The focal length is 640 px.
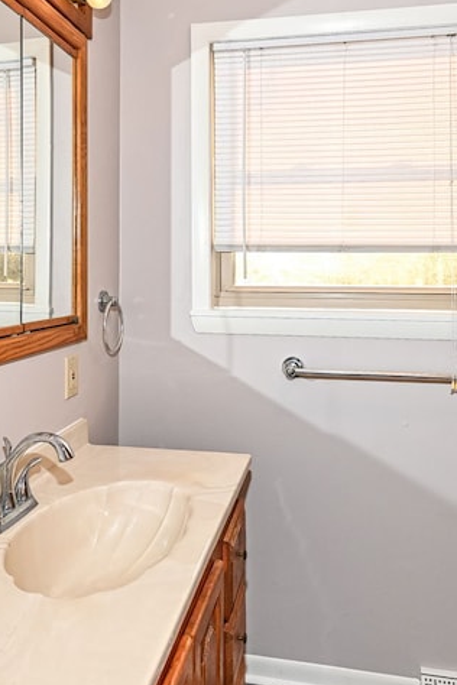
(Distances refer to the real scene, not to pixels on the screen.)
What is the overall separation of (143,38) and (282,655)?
2002 millimetres

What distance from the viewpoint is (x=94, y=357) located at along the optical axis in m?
1.91

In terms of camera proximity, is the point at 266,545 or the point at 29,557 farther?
the point at 266,545

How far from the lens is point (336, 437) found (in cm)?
202

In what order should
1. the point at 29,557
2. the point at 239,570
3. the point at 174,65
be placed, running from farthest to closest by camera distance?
1. the point at 174,65
2. the point at 239,570
3. the point at 29,557

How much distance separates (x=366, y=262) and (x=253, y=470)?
745 millimetres

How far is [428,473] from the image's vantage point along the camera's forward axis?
1.98 m

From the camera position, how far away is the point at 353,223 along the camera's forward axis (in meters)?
1.93

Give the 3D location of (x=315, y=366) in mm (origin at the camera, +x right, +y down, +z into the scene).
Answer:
(267, 63, 1992)

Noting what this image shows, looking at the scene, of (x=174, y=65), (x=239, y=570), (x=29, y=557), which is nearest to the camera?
(x=29, y=557)

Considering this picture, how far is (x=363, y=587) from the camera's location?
2061mm

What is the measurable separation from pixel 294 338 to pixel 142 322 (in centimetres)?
50

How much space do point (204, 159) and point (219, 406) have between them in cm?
79

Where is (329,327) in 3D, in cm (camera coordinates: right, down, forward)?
(30, -6, 196)

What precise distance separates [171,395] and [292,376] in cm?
40

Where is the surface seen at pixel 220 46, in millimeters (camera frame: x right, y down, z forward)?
(-25, -949, 1945)

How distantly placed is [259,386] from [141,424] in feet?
1.37

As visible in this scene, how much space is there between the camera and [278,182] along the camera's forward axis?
6.45 ft

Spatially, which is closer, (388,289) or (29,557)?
(29,557)

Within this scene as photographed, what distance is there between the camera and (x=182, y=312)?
2063 mm

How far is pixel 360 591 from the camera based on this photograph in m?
2.06

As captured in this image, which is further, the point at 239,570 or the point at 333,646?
the point at 333,646

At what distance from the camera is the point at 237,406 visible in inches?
81.3
